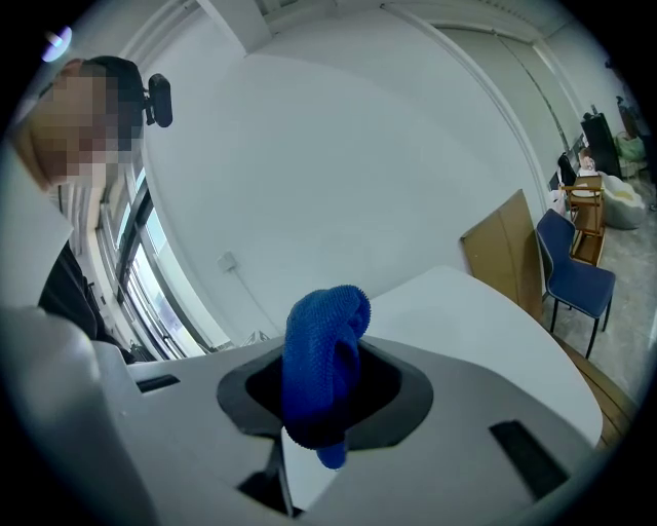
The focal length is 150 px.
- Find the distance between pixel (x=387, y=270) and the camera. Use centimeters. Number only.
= 68.8
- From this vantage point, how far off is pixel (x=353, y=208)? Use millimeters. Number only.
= 643
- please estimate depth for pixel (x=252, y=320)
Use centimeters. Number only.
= 81.9
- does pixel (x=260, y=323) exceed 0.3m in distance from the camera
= yes
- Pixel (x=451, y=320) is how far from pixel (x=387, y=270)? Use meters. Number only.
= 0.414
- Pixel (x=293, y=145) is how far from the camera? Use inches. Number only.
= 23.6
